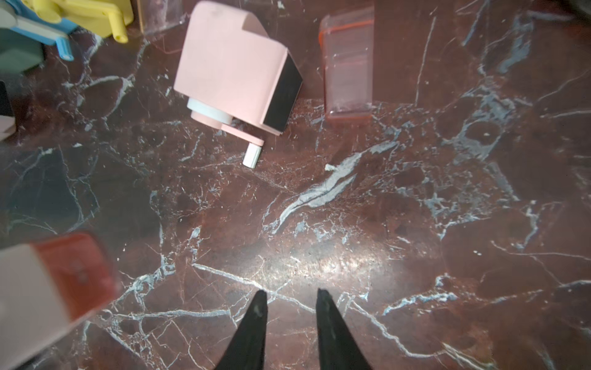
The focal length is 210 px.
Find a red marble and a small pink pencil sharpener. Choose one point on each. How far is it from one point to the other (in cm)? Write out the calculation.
Red marble: pixel (425, 211), depth ≈ 16.4 cm
Small pink pencil sharpener: pixel (239, 77), depth ≈ 13.7 cm
Offset in the image plane ≈ 16.4 cm
Depth offset = 16.4 - 13.7 = 2.7 cm
Straight-line distance = sqrt(offset in the image plane^2 + depth offset^2) = sqrt(16.4^2 + 2.7^2) = 16.6 cm
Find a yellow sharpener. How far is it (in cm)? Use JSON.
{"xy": [105, 17], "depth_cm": 18.7}
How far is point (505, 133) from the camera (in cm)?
14.8
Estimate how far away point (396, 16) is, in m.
0.161
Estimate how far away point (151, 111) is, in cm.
22.2
